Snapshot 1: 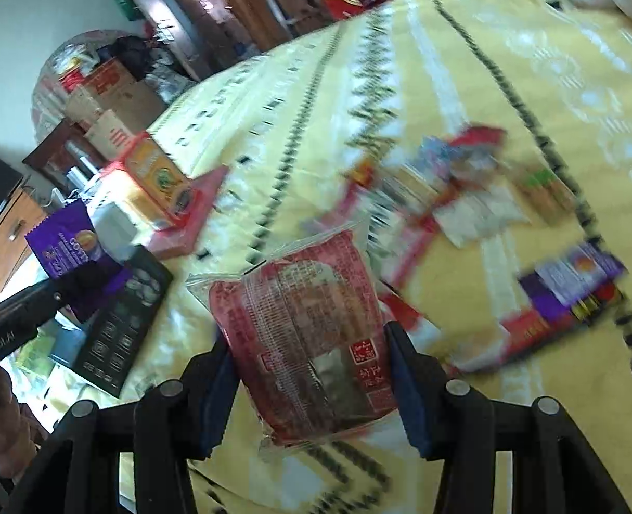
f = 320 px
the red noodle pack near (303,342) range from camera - 10.4 centimeters
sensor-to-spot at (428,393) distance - 7.5 centimeters
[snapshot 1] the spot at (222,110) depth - 78.4 centimeters
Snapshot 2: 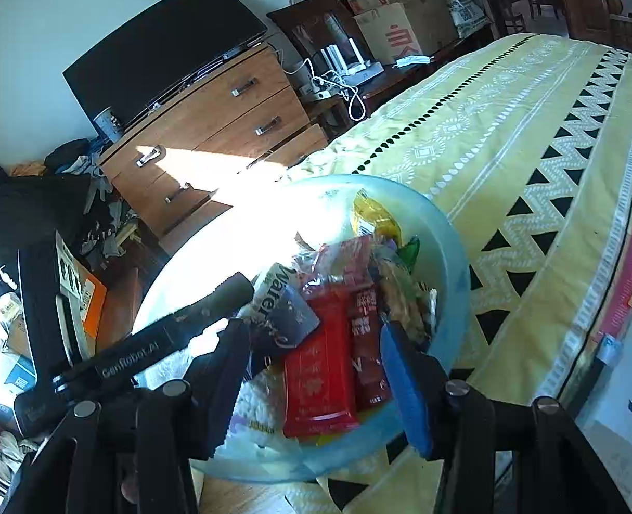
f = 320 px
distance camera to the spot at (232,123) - 108.6 centimeters
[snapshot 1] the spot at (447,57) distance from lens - 43.0 centimeters
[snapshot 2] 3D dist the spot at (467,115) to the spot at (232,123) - 84.2 centimeters
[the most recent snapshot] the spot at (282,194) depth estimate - 40.6 centimeters
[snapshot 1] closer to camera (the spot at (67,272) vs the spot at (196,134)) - the spot at (67,272)
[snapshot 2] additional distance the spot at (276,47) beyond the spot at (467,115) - 75.2 centimeters
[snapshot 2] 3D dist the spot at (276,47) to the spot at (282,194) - 132.8 centimeters
